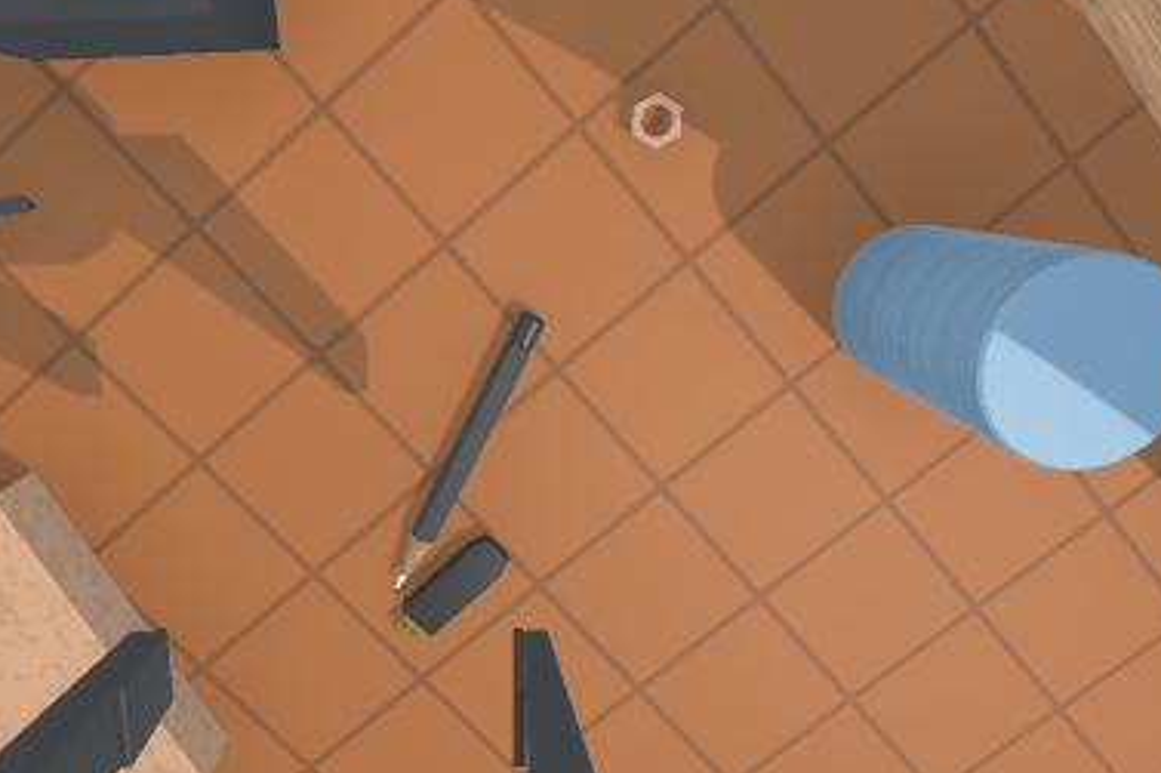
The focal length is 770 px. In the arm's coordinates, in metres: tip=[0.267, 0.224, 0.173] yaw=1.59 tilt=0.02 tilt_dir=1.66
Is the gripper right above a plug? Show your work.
Plug: pixel (451, 586)
Spot straight below the gripper: (393, 493)
Gap right in the picture: about 0.017 m
Gap up in the picture: about -0.027 m
Picture right, in the arm's axes = (cos(yaw), sin(yaw)) = (cos(1.59), sin(1.59)) = (-0.019, 1.000)
Picture up, in the arm's axes = (-sin(yaw), cos(yaw)) = (-1.000, -0.019)
Move = gap right * picture right + gap up * picture up = 0.017 * (-0.019, 1.000) + (-0.027) * (-1.000, -0.019) = (0.027, 0.018) m
New position = tip + move = (0.267, 0.224) + (0.027, 0.018) = (0.294, 0.242) m
Distance to move = sqrt(0.027^2 + 0.018^2) = 0.032 m
Lined up (within 0.02 m)? 0.032 >= 0.02, so no
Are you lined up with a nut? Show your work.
Nut: pixel (669, 112)
Spot straight below the gripper: (393, 493)
Gap right in the picture: about 0.078 m
Gap up in the picture: about 0.113 m
Picture right, in the arm's axes = (cos(yaw), sin(yaw)) = (cos(1.59), sin(1.59)) = (-0.019, 1.000)
Picture up, in the arm's axes = (-sin(yaw), cos(yaw)) = (-1.000, -0.019)
Move = gap right * picture right + gap up * picture up = 0.078 * (-0.019, 1.000) + 0.113 * (-1.000, -0.019) = (-0.114, 0.076) m
New position = tip + move = (0.267, 0.224) + (-0.114, 0.076) = (0.153, 0.300) m
Distance to move = sqrt((-0.114)^2 + 0.076^2) = 0.137 m
Lined up (within 0.02 m)? 0.137 >= 0.02, so no
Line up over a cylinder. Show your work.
Cylinder: pixel (1023, 340)
Spot straight below the gripper: (393, 493)
Gap right in the picture: about 0.137 m
Gap up in the picture: about 0.064 m
Picture right, in the arm's axes = (cos(yaw), sin(yaw)) = (cos(1.59), sin(1.59)) = (-0.019, 1.000)
Picture up, in the arm's axes = (-sin(yaw), cos(yaw)) = (-1.000, -0.019)
Move = gap right * picture right + gap up * picture up = 0.137 * (-0.019, 1.000) + 0.064 * (-1.000, -0.019) = (-0.067, 0.136) m
New position = tip + move = (0.267, 0.224) + (-0.067, 0.136) = (0.200, 0.360) m
Distance to move = sqrt((-0.067)^2 + 0.136^2) = 0.152 m
Lined up before the move (within 0.02 m)? 0.152 >= 0.02, so no
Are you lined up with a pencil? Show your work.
Pencil: pixel (472, 438)
Spot straight below the gripper: (393, 493)
Gap right in the picture: about 0.024 m
Gap up in the picture: about 0.021 m
Picture right, in the arm's axes = (cos(yaw), sin(yaw)) = (cos(1.59), sin(1.59)) = (-0.019, 1.000)
Picture up, in the arm's axes = (-sin(yaw), cos(yaw)) = (-1.000, -0.019)
Move = gap right * picture right + gap up * picture up = 0.024 * (-0.019, 1.000) + 0.021 * (-1.000, -0.019) = (-0.021, 0.024) m
New position = tip + move = (0.267, 0.224) + (-0.021, 0.024) = (0.246, 0.248) m
Distance to move = sqrt((-0.021)^2 + 0.024^2) = 0.032 m
Lined up (within 0.02 m)? 0.032 >= 0.02, so no
